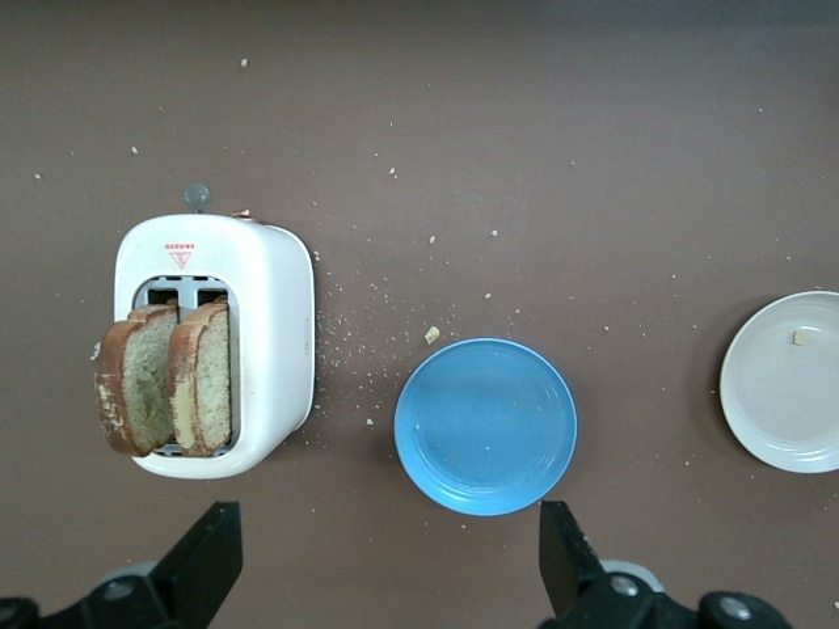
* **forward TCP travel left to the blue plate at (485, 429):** 39.7 cm
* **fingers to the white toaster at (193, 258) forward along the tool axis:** 24.8 cm
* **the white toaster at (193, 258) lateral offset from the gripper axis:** left: 17.4 cm
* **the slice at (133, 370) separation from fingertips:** 27.3 cm
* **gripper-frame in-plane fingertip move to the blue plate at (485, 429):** right: 7.8 cm and down: 9.5 cm
